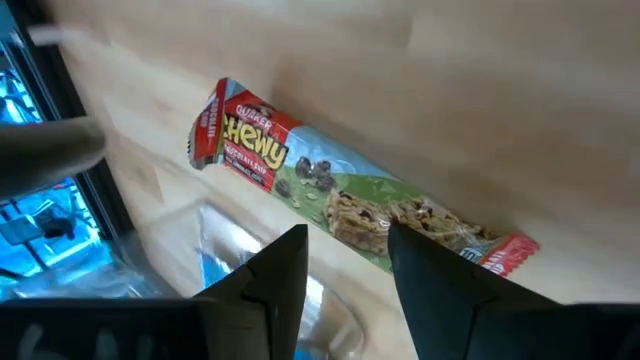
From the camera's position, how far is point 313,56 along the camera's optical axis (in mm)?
103

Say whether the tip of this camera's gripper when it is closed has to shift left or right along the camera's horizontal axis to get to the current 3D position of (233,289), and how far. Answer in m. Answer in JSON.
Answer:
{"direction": "left", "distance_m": 0.027}

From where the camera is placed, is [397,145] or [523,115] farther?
[397,145]

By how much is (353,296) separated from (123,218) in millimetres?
330

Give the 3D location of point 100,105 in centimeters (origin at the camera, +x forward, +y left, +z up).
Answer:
(24.1, 16.7, 5.9)

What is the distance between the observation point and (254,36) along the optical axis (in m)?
0.114

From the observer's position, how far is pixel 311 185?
12.2 centimetres

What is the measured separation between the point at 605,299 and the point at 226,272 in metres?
0.225

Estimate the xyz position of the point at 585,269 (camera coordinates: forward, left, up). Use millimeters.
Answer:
(79, -65, -21)

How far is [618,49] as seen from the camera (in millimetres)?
60

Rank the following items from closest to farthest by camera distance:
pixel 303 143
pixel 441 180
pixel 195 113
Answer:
pixel 441 180 < pixel 303 143 < pixel 195 113

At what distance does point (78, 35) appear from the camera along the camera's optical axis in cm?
20.5

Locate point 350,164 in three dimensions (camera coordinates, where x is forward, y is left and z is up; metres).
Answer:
(0.114, -0.010, 0.007)

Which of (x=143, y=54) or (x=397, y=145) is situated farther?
(x=143, y=54)

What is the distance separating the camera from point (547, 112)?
0.072 m

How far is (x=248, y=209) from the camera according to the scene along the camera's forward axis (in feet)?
0.590

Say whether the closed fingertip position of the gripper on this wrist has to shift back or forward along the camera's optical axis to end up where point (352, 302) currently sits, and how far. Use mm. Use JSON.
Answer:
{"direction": "forward", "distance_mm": 51}

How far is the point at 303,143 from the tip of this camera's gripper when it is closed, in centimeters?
3.9

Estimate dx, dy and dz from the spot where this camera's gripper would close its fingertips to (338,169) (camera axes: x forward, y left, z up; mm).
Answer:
(6, 4, 24)

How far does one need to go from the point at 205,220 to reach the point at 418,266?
0.178 metres

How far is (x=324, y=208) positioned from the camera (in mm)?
122

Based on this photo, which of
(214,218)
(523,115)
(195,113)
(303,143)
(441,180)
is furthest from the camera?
(214,218)

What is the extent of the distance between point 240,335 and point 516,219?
0.079 m

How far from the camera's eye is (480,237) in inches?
3.74

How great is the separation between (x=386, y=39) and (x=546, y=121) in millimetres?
44

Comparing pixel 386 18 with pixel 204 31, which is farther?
pixel 204 31

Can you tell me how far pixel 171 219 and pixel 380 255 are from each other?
0.698 ft
